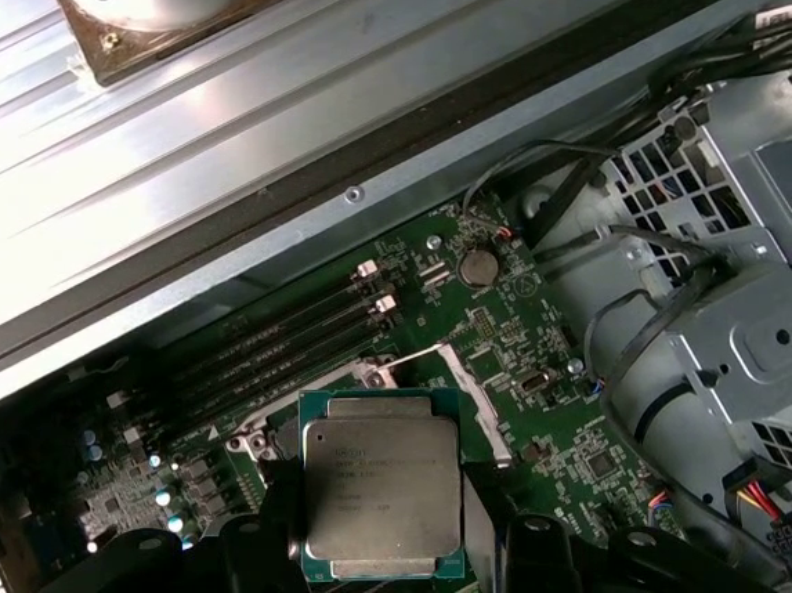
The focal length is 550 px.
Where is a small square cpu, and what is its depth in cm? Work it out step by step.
Pixel: (382, 451)
Opposite edges: (304, 486), (460, 483)
Span in the image = sqrt((460 - 304)**2 + (486 - 483)**2) = 156 px
Actual span ~ 4.2 cm
Distance = focal length * actual span / span in the image = 550 * 4.2 / 156 = 14.8 cm
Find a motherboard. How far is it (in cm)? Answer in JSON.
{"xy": [442, 303], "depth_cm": 29.9}
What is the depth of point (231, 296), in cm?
26.7
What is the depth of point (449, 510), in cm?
14.7
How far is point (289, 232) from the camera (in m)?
0.154
